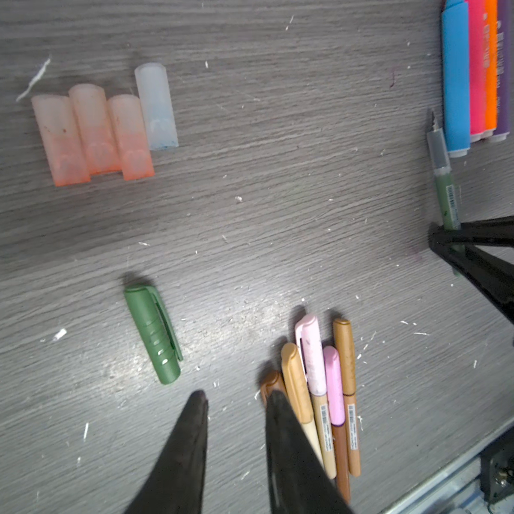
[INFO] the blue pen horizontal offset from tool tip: 0.176 m to the right
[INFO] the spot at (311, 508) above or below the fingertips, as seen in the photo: below
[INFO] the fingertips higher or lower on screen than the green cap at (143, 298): lower
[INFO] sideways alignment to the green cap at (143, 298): 0.047 m to the left
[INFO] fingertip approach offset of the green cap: 0.065 m
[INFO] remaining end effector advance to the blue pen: 0.171 m
